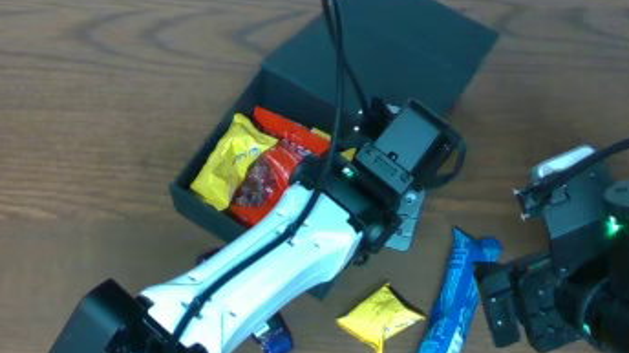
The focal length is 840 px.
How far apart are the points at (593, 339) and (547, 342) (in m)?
0.055
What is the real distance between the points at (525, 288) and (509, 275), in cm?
2.1
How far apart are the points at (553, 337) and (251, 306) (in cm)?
22.5
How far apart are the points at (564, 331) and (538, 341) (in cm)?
2.0
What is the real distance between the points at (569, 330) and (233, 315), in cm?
24.9
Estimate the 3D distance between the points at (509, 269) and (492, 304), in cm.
2.8
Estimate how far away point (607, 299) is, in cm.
53.1
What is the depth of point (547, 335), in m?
0.595
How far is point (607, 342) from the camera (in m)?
0.523
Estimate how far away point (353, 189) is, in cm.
61.9
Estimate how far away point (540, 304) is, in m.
0.585
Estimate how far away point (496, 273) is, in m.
0.593
